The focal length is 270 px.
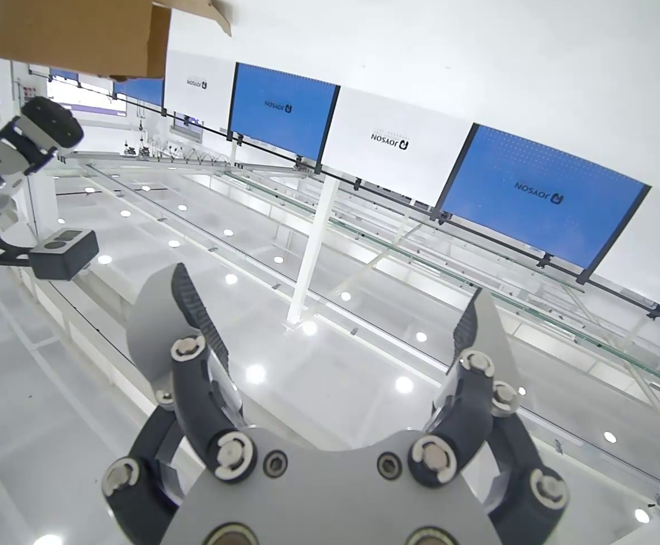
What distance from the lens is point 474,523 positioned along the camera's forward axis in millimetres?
48

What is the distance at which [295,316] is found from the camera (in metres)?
4.412

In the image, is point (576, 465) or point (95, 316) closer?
point (576, 465)

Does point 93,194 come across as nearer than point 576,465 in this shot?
No

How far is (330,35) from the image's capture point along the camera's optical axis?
22.6 centimetres

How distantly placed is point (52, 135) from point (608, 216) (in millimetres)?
3181

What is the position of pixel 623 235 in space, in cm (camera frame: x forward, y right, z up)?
(206.0, 243.7, 31.3)

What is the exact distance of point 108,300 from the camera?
5672mm

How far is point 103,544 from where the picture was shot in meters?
3.123

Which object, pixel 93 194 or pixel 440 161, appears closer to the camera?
pixel 440 161

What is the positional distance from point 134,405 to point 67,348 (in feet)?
6.105

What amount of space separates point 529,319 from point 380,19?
21.264ft

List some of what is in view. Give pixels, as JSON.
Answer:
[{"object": "carton", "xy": [81, 23]}]

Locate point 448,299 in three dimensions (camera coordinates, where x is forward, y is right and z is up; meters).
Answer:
(5.965, 2.644, -0.603)

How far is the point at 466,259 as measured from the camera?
6.010 m

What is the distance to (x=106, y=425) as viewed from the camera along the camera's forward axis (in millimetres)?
4126

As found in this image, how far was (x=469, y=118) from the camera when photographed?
0.345 metres

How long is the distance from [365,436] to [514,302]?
3875 millimetres
